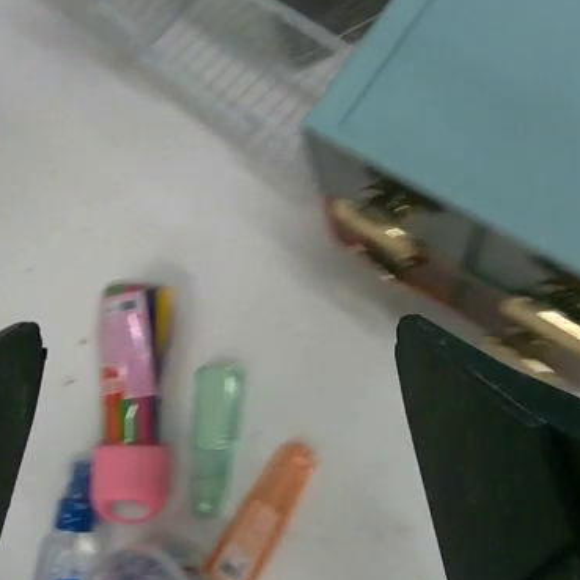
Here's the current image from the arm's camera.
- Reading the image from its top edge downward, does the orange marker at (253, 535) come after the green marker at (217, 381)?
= yes
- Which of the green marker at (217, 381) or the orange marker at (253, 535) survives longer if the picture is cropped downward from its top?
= the orange marker
